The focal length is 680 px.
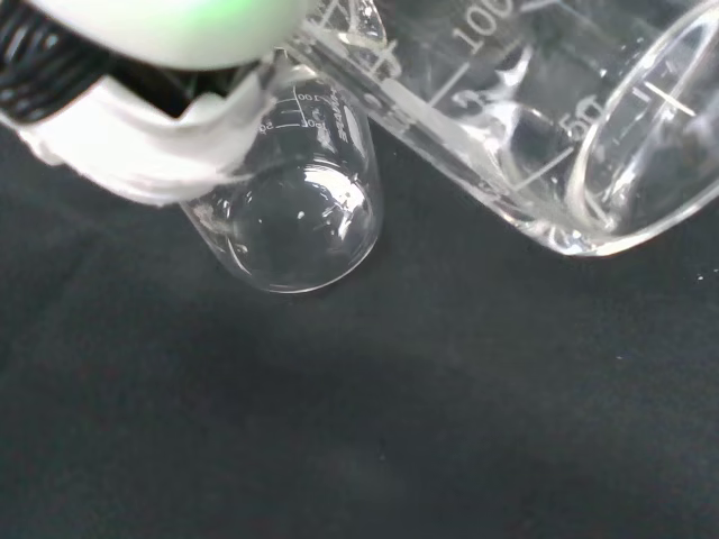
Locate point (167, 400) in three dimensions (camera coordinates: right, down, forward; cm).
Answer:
(-6.2, 4.2, 22.1)

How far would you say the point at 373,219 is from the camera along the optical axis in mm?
243

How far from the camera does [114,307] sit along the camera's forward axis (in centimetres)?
24.1

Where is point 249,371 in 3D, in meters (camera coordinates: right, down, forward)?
(-0.037, 0.033, 0.222)

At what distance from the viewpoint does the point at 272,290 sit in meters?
0.235

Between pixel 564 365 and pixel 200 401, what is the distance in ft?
0.375

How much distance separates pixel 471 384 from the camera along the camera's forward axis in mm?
211

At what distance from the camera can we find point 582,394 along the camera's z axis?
205 mm

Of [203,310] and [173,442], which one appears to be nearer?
[173,442]

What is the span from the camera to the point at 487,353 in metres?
0.215

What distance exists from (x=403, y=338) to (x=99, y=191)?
135 mm

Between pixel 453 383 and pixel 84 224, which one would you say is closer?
pixel 453 383

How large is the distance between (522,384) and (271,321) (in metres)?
0.084

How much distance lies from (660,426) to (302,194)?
0.444 ft

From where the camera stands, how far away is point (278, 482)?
204 mm

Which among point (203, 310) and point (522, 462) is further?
point (203, 310)

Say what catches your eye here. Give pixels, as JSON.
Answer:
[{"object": "table beaker", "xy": [294, 215]}, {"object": "held beaker", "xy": [539, 112]}]

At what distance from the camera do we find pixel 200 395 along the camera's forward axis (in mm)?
221
